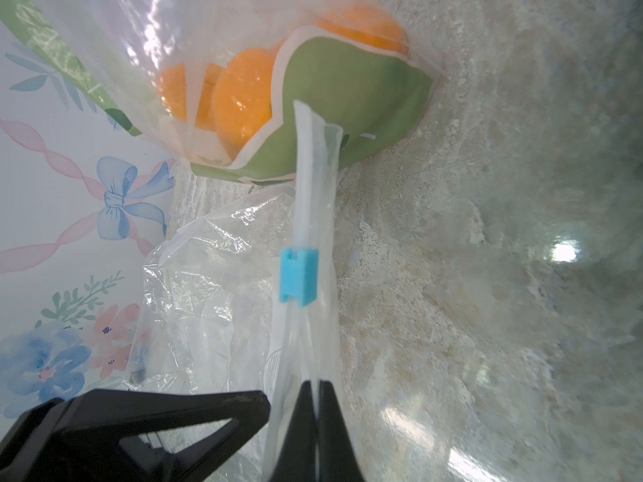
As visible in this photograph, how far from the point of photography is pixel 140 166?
525 mm

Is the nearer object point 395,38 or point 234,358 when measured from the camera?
point 395,38

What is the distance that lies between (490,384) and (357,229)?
12.9 centimetres

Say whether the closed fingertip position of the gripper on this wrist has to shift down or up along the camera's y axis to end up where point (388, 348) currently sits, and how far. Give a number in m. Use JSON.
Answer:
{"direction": "down", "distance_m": 0.022}

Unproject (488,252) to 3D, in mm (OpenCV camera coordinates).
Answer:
(99, 6, 160)

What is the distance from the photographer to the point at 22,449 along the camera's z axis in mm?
103

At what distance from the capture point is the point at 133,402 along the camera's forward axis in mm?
115

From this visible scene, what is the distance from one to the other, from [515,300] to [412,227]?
72 millimetres

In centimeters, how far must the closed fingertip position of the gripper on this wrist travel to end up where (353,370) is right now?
12.9

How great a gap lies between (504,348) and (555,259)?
0.052 meters

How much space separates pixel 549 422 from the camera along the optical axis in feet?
0.446

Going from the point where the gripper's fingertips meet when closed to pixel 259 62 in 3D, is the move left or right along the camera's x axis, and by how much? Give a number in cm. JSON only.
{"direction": "left", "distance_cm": 3.1}

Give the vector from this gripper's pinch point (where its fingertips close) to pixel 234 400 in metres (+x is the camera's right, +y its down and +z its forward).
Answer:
(-0.040, 0.016, 0.026)

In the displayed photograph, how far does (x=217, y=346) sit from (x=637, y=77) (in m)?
0.412

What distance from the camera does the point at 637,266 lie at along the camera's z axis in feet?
0.398

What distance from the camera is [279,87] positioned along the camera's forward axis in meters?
0.122

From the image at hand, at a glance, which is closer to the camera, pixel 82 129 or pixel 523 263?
pixel 523 263

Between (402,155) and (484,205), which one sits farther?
(402,155)

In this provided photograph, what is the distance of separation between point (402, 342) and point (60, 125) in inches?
23.38

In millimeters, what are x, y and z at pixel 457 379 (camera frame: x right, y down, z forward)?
(83, 79, 165)

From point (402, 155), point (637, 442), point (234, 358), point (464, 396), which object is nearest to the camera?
point (637, 442)

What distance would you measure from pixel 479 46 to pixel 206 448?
0.265 m

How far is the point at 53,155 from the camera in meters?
0.437

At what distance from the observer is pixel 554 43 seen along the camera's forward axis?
0.486 ft

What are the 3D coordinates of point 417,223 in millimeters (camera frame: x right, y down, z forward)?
(67, -12, 190)

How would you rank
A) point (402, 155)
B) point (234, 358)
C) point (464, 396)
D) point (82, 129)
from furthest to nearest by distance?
point (82, 129) > point (234, 358) > point (402, 155) > point (464, 396)

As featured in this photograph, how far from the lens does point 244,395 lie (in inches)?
4.87
